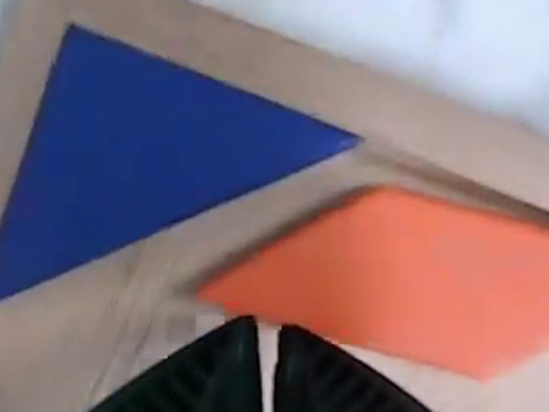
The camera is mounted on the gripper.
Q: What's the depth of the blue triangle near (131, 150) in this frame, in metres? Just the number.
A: 0.141
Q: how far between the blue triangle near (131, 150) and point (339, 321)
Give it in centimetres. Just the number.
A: 4.7
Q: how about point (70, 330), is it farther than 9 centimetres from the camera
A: yep
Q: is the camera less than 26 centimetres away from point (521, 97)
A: yep
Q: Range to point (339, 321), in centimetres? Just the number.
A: 14.0
